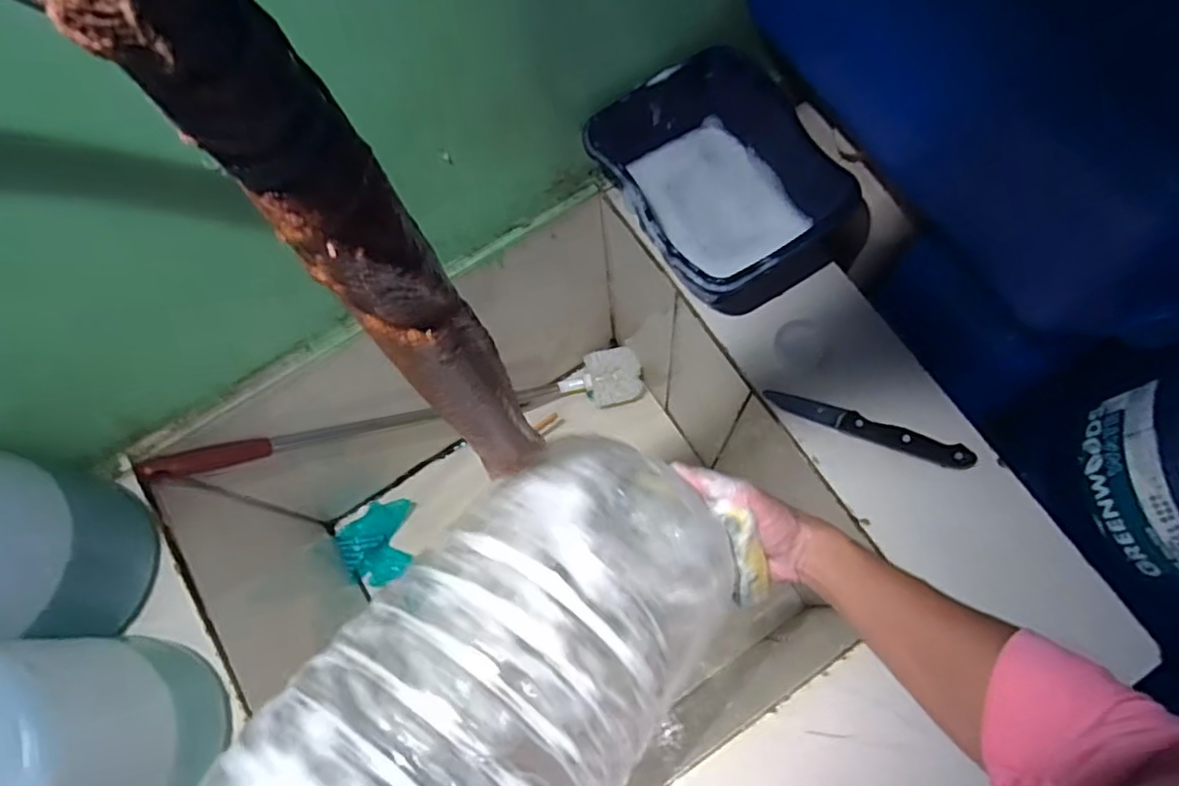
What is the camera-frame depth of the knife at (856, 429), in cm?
55.2
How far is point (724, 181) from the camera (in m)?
0.534
